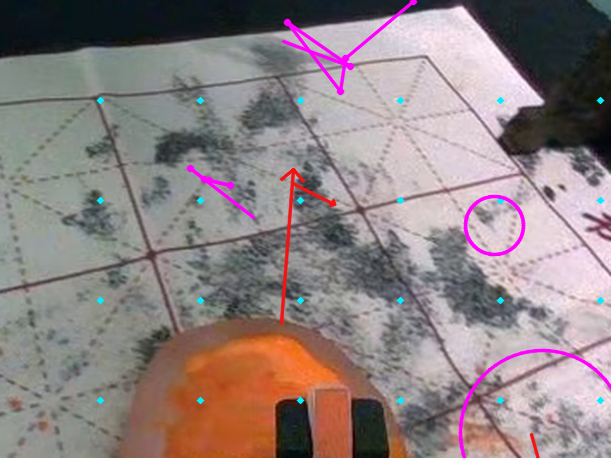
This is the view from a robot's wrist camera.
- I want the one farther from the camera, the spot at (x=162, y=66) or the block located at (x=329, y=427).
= spot at (x=162, y=66)
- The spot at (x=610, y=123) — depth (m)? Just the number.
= 0.359
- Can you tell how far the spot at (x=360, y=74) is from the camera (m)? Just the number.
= 0.378
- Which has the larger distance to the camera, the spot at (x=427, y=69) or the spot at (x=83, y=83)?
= spot at (x=427, y=69)
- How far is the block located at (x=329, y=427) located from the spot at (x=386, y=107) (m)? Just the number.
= 0.242
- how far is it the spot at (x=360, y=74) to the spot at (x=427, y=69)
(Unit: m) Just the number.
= 0.043
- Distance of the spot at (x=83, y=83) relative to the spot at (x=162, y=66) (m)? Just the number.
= 0.042
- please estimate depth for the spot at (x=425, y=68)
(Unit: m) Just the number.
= 0.393
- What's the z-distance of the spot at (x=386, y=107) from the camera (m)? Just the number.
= 0.363
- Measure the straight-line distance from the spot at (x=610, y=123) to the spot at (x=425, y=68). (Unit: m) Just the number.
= 0.105
